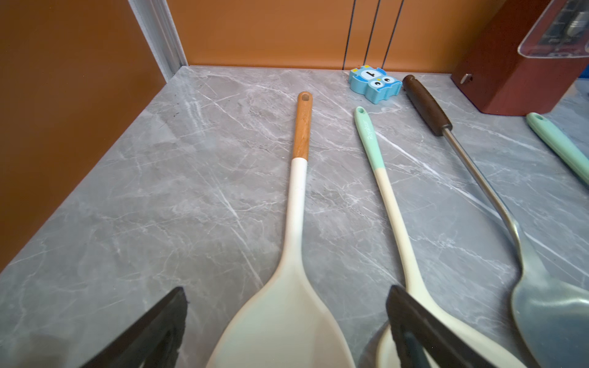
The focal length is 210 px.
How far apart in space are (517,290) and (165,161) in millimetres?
340

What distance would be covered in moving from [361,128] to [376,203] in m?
0.096

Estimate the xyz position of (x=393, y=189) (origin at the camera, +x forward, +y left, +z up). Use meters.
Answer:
(0.212, -0.108, -0.008)

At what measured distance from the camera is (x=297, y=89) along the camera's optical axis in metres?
0.331

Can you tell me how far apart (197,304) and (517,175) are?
1.090ft

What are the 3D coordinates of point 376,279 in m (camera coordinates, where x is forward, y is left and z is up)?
(0.162, -0.069, -0.073)

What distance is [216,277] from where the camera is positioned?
0.166 metres

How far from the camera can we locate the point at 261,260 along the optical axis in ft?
0.566

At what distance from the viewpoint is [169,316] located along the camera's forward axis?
0.261ft

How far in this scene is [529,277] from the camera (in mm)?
156

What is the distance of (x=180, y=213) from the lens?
202 mm

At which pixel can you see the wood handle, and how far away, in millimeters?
[302, 132], 241 millimeters

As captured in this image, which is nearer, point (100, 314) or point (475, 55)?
point (100, 314)

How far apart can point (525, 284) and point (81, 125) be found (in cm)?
47.0

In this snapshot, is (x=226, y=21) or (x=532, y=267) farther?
(x=226, y=21)

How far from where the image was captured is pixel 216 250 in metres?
0.179

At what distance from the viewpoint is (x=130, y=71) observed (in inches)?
12.84

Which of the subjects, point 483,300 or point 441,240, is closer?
point 483,300
